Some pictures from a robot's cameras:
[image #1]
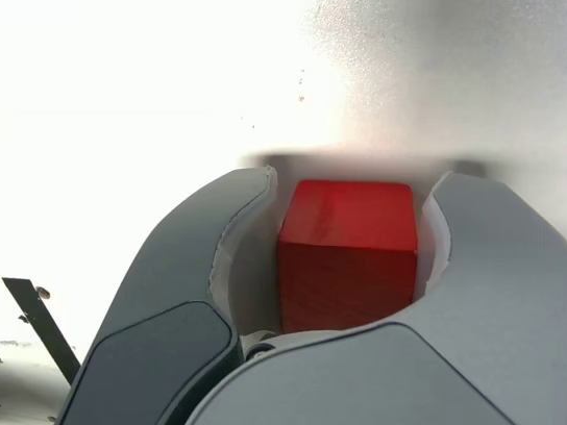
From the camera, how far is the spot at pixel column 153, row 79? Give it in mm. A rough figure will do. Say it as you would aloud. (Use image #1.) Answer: one hundred forty-three millimetres
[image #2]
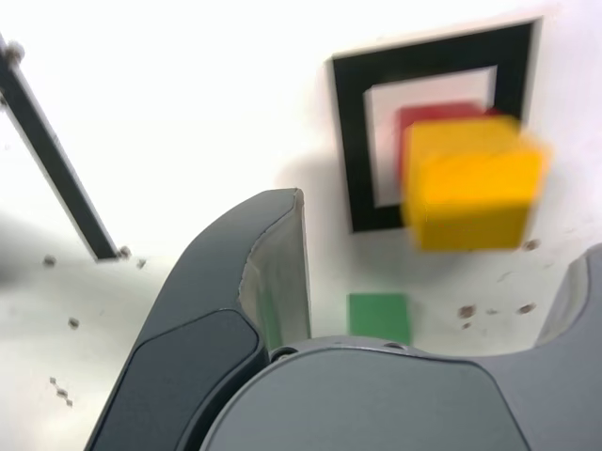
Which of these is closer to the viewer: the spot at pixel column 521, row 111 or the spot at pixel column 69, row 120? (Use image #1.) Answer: the spot at pixel column 521, row 111
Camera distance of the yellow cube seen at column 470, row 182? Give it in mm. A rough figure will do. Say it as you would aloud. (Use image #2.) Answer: one hundred twenty-six millimetres
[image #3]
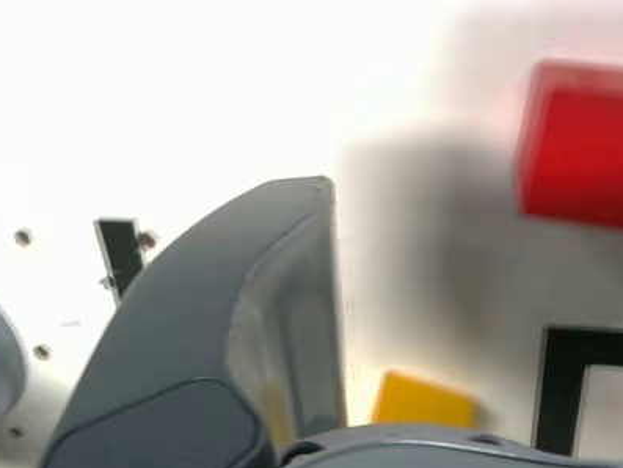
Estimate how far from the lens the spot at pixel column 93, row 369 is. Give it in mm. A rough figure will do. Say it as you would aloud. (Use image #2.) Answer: three hundred forty-six millimetres
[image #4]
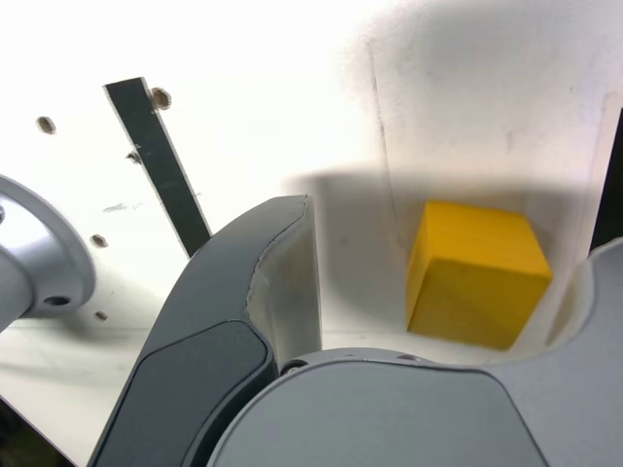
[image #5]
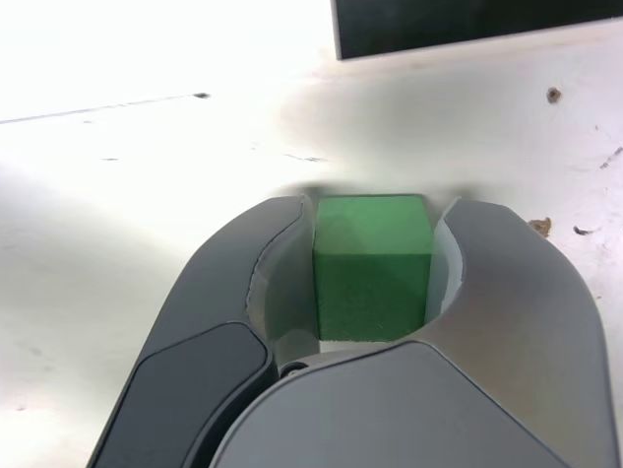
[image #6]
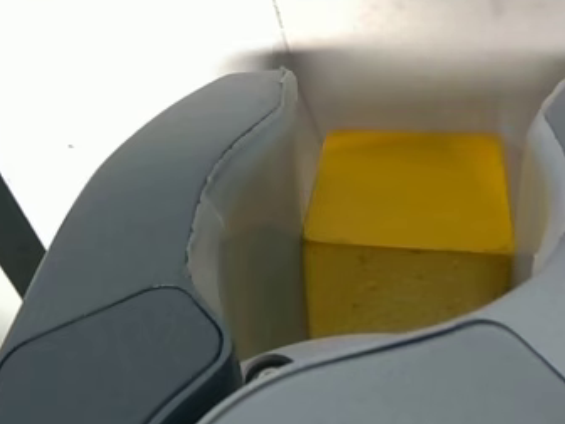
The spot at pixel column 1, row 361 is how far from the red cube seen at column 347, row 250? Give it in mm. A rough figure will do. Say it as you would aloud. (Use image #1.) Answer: two hundred eighty-six millimetres
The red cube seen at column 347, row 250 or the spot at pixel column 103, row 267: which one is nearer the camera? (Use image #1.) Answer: the red cube seen at column 347, row 250
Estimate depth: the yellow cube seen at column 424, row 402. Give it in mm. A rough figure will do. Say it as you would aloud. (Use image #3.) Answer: two hundred sixty-four millimetres
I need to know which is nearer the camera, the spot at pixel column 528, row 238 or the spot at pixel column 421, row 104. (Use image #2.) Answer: the spot at pixel column 421, row 104
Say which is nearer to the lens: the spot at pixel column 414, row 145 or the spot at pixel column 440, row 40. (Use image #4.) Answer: the spot at pixel column 440, row 40
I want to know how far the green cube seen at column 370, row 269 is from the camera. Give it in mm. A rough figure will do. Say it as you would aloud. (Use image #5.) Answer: one hundred twenty millimetres
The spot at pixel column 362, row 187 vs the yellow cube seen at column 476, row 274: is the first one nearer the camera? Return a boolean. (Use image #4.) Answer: false
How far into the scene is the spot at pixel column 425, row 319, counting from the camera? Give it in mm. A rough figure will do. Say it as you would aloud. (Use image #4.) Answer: one hundred forty-two millimetres
